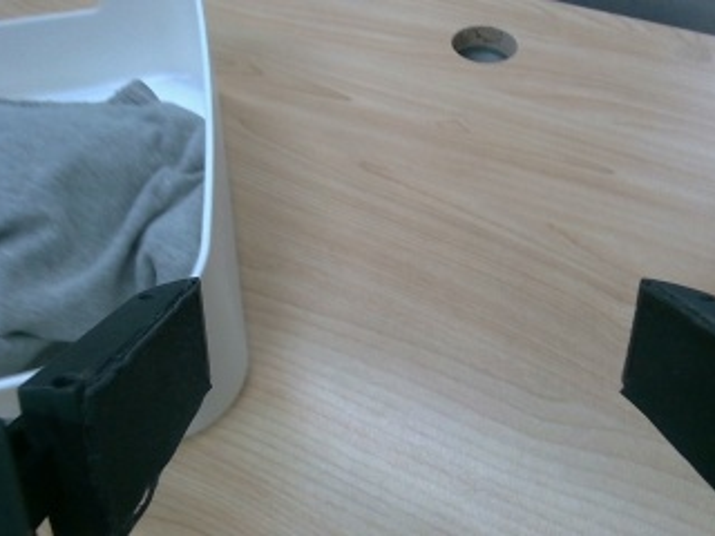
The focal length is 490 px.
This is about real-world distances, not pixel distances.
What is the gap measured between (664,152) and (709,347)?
275 mm

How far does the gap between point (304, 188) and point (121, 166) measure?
0.328 ft

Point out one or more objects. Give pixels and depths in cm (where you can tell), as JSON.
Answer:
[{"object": "grey cloth", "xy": [23, 235], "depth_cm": 20.3}, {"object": "basket wall", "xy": [220, 224]}]

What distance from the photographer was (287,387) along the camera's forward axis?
0.22 m

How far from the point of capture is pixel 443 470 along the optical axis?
0.20 metres

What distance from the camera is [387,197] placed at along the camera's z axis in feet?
0.93

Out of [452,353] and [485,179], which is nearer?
[452,353]

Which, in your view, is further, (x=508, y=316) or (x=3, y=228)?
(x=508, y=316)

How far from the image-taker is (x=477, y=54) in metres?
0.37

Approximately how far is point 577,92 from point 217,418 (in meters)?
0.31

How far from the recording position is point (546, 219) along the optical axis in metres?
0.27

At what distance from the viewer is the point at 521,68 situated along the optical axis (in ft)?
1.14

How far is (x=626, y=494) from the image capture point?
19.1 centimetres

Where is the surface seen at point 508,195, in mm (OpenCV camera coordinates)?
(88, -42, 281)

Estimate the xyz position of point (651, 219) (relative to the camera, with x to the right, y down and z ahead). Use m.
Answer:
(0.166, -0.027, 0.267)

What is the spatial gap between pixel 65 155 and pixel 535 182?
0.802ft

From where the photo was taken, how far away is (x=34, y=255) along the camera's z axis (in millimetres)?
202

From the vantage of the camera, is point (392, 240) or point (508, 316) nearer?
point (508, 316)
